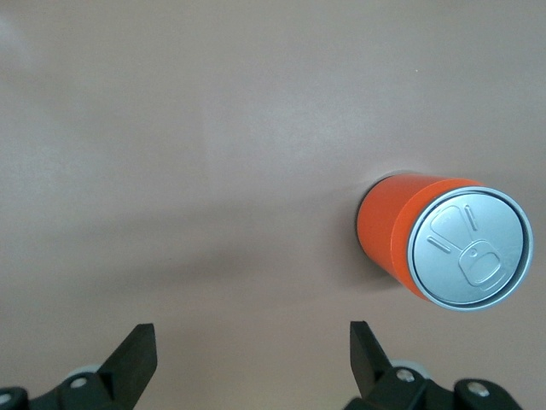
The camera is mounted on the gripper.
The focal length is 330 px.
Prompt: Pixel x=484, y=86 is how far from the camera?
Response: 596 millimetres

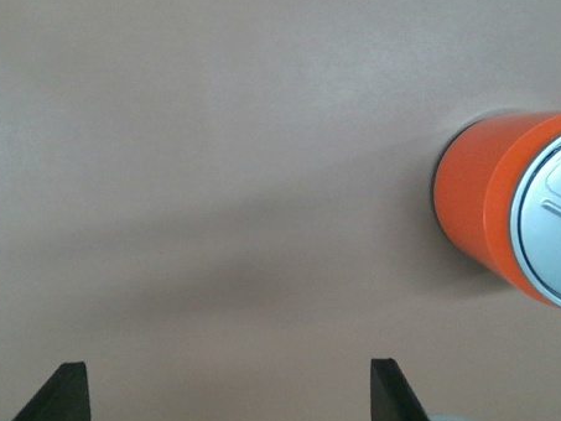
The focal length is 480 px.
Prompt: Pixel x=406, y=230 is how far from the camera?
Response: 610 millimetres

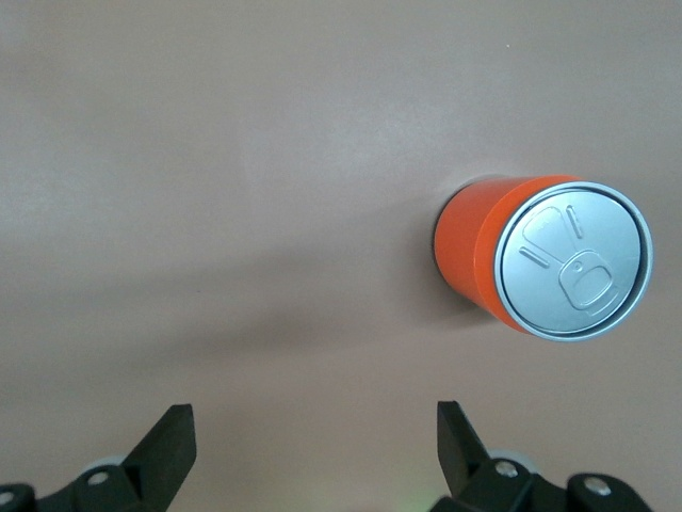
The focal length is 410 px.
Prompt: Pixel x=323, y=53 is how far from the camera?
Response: 568 millimetres

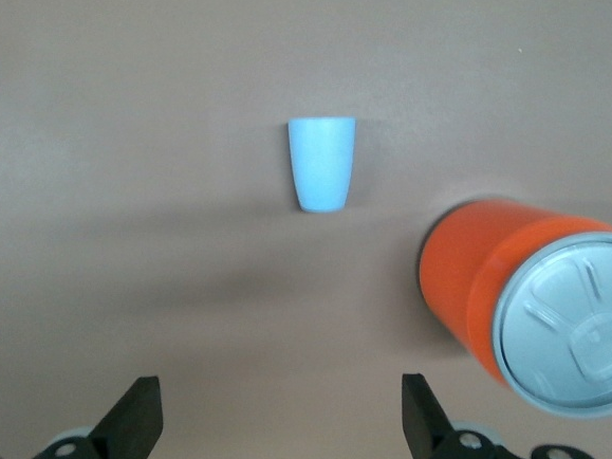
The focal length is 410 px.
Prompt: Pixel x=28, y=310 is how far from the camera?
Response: 558 millimetres

